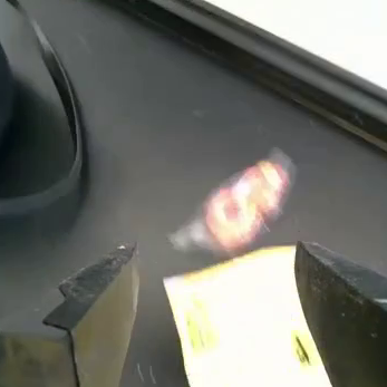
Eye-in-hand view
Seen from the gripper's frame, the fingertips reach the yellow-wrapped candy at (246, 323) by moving 2 centimetres right, 6 centimetres down and 4 centimetres forward.
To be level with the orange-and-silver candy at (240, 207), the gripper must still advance 9 centimetres.
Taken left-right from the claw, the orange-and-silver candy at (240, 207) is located 2 centimetres right.
